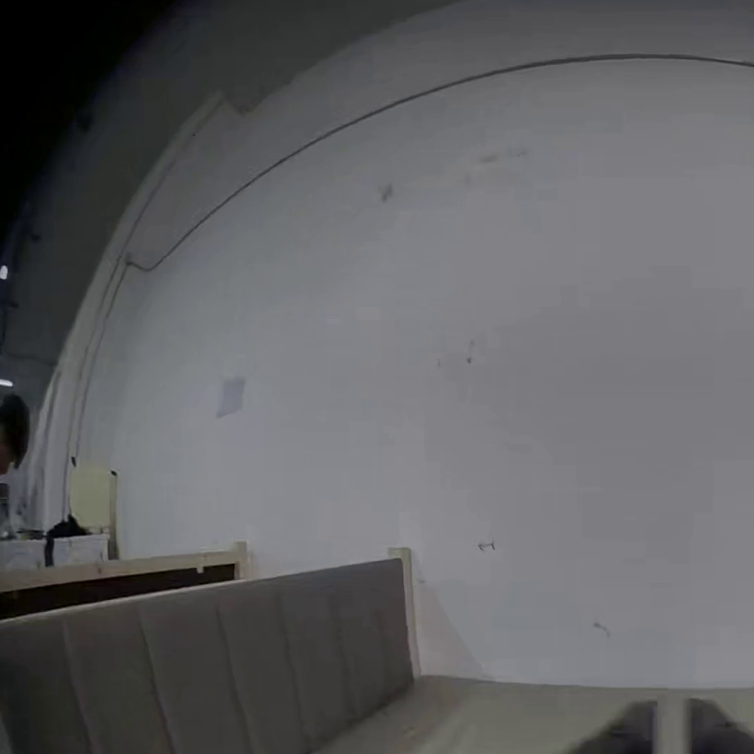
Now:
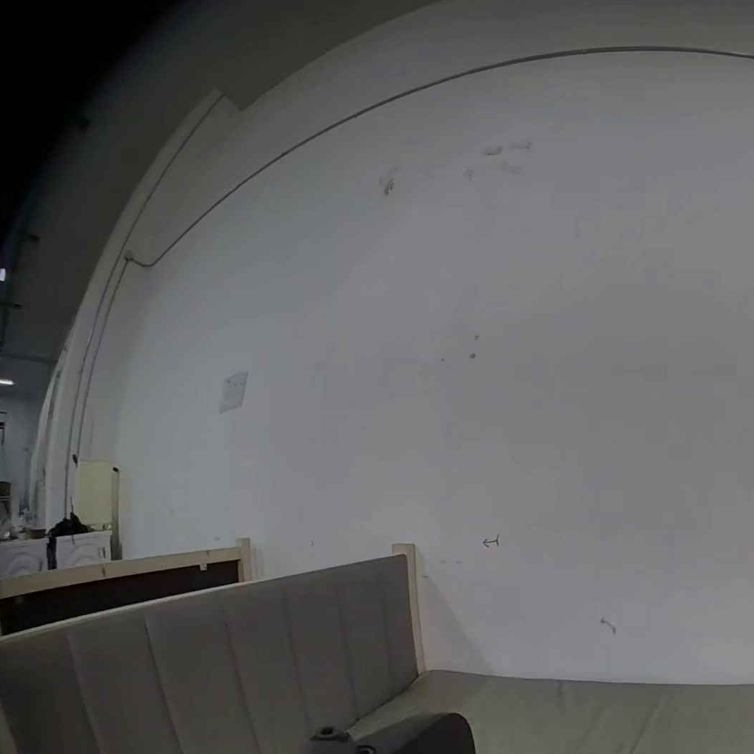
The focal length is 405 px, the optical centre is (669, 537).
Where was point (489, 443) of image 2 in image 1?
[485, 448]
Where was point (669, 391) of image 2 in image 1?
[663, 395]
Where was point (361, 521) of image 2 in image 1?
[357, 526]
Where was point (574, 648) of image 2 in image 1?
[569, 652]
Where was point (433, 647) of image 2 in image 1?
[428, 652]
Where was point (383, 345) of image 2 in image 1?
[380, 352]
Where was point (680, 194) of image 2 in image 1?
[673, 201]
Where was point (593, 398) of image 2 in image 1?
[587, 403]
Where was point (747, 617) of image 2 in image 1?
[743, 621]
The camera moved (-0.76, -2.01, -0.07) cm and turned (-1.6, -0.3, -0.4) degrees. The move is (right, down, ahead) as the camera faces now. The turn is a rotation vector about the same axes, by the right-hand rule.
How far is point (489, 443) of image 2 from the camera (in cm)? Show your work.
In image 1: (485, 448)
Lens distortion: too large to triangulate
Depth by eye ≈ 103.8 cm
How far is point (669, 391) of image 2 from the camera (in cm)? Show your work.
In image 1: (663, 395)
Lens distortion: small
Corrected for the turn = (663, 395) rotated by (1.6, 0.3, 0.4) degrees = (666, 382)
Disparity in y = 382 - 391 = -9 px, too small to triangulate
Depth by eye ≈ 104.3 cm
